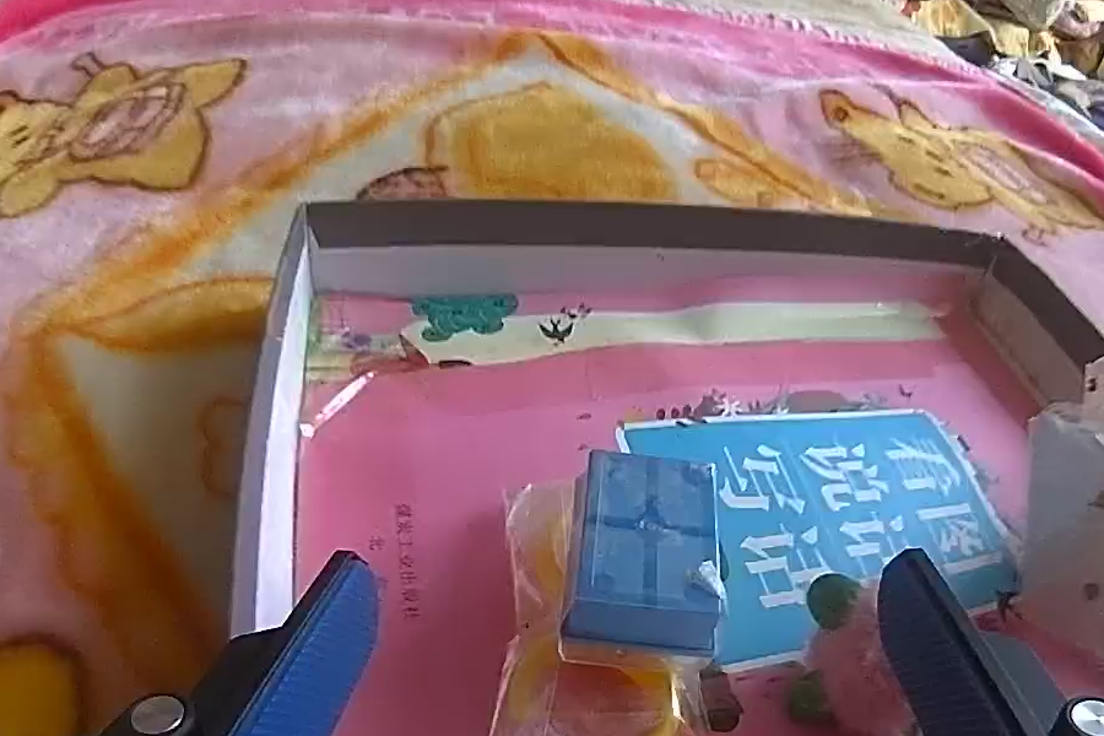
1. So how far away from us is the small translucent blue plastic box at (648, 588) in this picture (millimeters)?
Approx. 141 mm.
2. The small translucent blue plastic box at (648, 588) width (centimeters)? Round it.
Approx. 3 cm.
